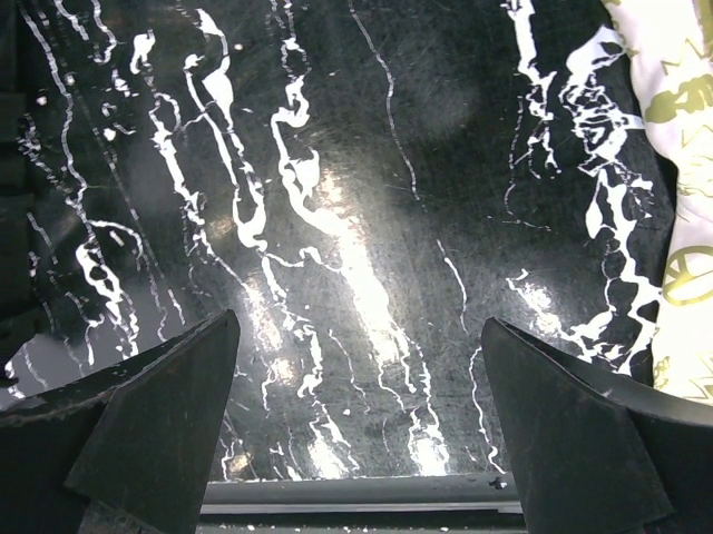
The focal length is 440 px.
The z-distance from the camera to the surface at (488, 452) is 25.5 centimetres.
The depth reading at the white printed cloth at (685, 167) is 14.9 centimetres.
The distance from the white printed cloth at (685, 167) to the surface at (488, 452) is 18.1 centimetres.
